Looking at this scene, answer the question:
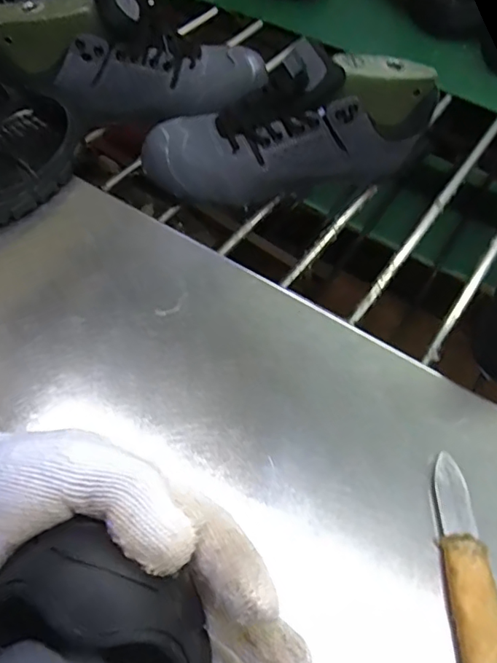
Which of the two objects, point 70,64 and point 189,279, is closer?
point 189,279

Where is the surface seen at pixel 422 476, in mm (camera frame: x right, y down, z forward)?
(117, 97, 353)

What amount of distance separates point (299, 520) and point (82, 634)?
172 millimetres

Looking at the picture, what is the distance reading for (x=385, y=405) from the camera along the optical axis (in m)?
0.383

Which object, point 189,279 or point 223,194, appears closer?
point 189,279

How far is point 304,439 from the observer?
364 mm

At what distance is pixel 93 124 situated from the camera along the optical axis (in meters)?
0.557

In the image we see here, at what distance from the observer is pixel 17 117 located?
0.518m

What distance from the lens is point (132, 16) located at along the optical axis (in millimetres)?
499

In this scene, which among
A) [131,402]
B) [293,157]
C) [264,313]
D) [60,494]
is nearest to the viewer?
[60,494]

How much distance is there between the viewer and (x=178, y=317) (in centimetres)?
41.7

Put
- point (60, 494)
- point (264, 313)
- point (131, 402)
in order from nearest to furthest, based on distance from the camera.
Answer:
point (60, 494) → point (131, 402) → point (264, 313)

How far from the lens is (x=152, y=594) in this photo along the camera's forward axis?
20.0cm

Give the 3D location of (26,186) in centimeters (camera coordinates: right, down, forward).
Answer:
(-19.3, -12.6, 45.7)

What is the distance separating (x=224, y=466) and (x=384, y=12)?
736 mm

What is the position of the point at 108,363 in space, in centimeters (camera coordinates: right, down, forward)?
(-10.3, 2.4, 38.7)

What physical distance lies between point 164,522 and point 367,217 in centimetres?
85.6

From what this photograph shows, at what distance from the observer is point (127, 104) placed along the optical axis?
53.9cm

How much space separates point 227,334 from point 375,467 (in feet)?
0.488

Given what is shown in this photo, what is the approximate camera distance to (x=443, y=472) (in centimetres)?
34.5

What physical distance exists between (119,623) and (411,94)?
49.1 centimetres

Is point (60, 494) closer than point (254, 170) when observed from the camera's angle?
Yes

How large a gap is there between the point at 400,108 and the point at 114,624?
48.6 centimetres
